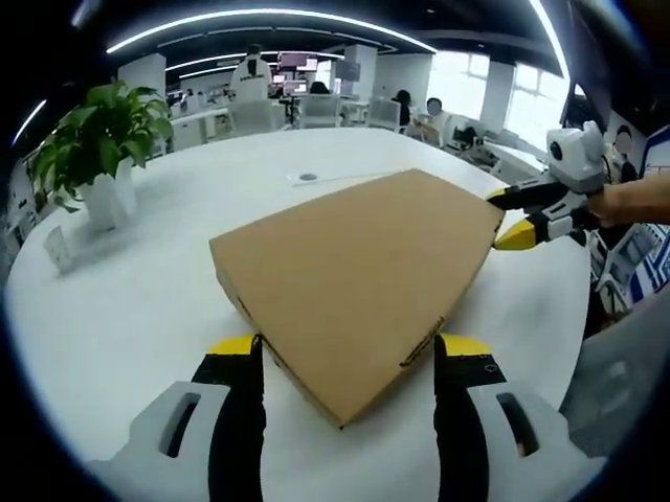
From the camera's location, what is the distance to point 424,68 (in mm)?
4217

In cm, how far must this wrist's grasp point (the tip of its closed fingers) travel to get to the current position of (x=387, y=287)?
3.7

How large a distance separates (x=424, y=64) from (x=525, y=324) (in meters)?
6.481

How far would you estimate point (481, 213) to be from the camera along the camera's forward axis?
21.6 cm

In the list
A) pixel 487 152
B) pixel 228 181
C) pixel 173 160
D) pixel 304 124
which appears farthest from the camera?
pixel 487 152

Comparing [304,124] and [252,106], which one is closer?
[252,106]

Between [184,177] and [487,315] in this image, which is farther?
[184,177]

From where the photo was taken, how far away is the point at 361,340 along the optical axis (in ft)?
0.326

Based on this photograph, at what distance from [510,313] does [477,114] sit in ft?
17.358

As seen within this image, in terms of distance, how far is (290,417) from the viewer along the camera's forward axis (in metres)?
0.130

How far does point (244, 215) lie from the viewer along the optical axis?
1.103 feet

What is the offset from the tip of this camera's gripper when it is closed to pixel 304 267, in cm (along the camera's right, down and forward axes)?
(-2.2, -3.5, 1.0)

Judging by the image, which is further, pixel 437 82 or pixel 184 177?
pixel 437 82

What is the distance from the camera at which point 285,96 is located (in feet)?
9.305

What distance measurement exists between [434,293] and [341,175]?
0.415m

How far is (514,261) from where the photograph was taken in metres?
0.299

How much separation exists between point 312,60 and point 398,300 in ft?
12.321

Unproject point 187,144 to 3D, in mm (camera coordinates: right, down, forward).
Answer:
(-2021, -1250, 2124)

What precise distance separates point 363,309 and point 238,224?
0.908ft

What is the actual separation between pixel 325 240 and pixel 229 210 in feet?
0.887

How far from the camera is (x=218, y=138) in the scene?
11.474 ft

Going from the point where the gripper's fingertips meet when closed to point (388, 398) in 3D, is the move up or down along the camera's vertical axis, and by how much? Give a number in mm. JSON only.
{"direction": "down", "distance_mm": 80}

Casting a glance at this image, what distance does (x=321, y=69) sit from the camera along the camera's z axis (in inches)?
203.20

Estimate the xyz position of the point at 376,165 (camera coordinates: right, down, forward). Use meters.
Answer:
(0.084, -0.205, 0.571)

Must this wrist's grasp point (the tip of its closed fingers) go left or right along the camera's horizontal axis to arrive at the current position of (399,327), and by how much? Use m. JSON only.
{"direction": "right", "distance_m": 0.031}

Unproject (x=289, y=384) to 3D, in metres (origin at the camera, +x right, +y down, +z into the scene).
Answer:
(-0.046, 0.119, 0.153)

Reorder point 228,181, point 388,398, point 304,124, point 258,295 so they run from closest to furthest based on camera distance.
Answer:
point 258,295, point 388,398, point 228,181, point 304,124
